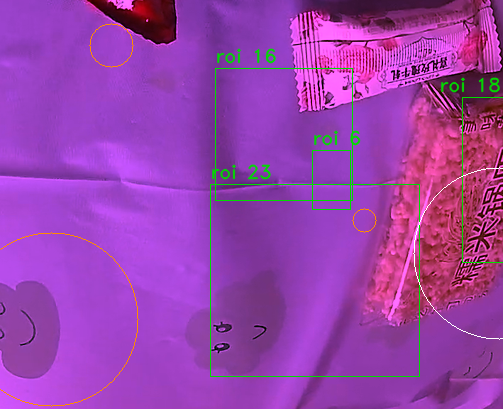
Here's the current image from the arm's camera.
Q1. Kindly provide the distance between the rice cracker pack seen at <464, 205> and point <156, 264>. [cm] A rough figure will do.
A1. My estimate is 12 cm.

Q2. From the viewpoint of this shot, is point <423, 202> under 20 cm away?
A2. yes

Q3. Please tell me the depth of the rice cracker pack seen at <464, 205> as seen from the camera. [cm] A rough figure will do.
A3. Estimated at 16 cm.

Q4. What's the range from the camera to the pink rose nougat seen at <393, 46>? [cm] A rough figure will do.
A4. 12 cm.

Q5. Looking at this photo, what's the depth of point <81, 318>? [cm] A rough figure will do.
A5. Point <81, 318> sits about 17 cm away.

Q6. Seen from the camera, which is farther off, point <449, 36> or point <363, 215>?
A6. Point <363, 215> is further away.

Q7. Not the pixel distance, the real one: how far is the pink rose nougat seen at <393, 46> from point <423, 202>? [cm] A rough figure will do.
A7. That's roughly 6 cm.

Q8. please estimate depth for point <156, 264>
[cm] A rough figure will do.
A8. That's 16 cm.

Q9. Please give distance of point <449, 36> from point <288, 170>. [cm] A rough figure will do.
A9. Approximately 7 cm.

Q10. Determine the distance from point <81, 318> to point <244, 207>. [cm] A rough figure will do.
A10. Best guess: 8 cm.

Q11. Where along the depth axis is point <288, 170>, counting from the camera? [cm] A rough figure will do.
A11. 15 cm.

